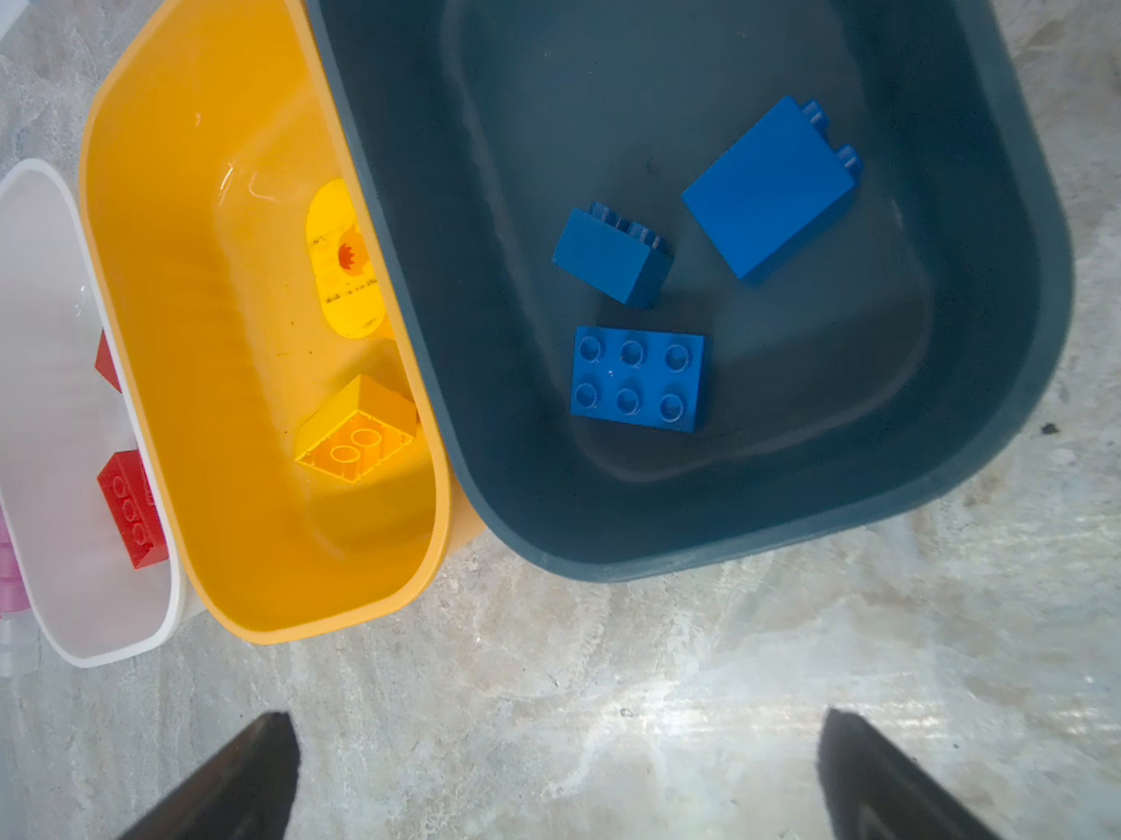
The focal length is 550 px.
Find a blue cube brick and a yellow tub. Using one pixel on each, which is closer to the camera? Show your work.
Blue cube brick: at (778, 177), depth ≈ 16.1 cm
Yellow tub: at (211, 136), depth ≈ 28.2 cm
Comparison: 16.1 < 28.2
Closer: blue cube brick
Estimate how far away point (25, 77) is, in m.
0.394
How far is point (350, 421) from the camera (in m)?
0.239
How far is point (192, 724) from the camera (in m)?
0.389
